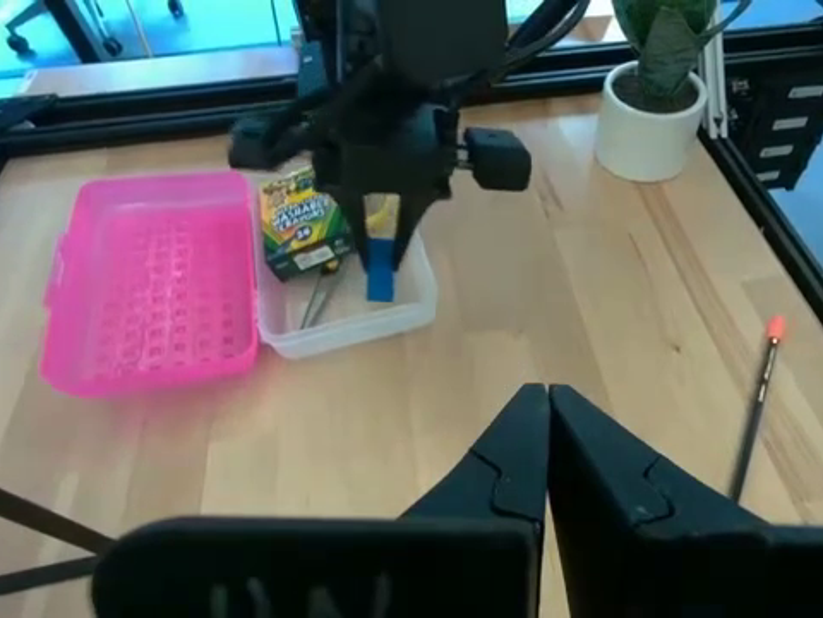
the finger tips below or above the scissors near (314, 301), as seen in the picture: Below.
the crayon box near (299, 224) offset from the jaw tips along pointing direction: 360mm.
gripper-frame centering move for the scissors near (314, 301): Left by 160mm, down by 90mm.
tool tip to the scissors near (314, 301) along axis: 334mm.
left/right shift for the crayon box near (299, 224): Left by 174mm.
